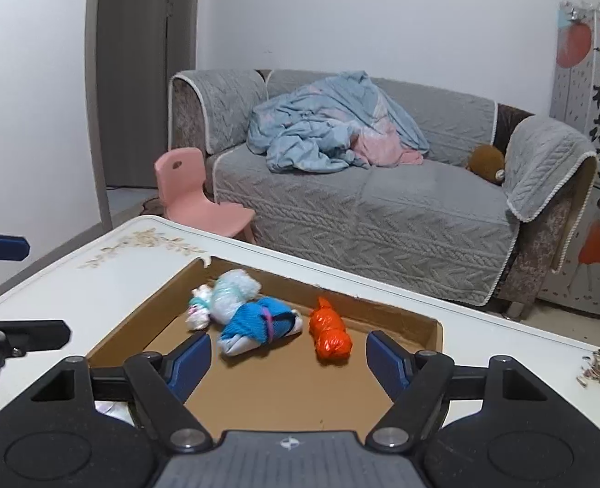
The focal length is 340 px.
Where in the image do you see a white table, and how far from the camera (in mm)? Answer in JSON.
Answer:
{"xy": [498, 336], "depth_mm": 412}

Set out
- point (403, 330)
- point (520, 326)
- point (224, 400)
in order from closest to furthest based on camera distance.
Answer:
1. point (224, 400)
2. point (403, 330)
3. point (520, 326)

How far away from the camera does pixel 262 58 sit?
1.72m

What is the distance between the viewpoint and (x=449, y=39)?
1.34m

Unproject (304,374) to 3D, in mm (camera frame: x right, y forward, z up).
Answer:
(5, 348, -138)

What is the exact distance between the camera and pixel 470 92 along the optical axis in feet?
4.61

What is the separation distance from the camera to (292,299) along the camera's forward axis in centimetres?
43.3

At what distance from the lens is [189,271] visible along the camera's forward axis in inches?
16.86

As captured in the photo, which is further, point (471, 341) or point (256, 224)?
point (256, 224)

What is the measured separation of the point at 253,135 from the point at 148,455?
143.0 centimetres

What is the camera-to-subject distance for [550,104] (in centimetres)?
126.1

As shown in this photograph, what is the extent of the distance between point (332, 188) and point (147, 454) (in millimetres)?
1159

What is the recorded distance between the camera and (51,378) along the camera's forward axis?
2.60 inches

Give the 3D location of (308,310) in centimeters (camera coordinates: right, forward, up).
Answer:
(1.0, 42.7, -8.3)

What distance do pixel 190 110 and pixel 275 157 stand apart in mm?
411

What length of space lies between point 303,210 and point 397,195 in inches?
13.33

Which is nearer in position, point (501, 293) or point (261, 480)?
point (261, 480)

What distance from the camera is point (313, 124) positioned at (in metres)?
1.29
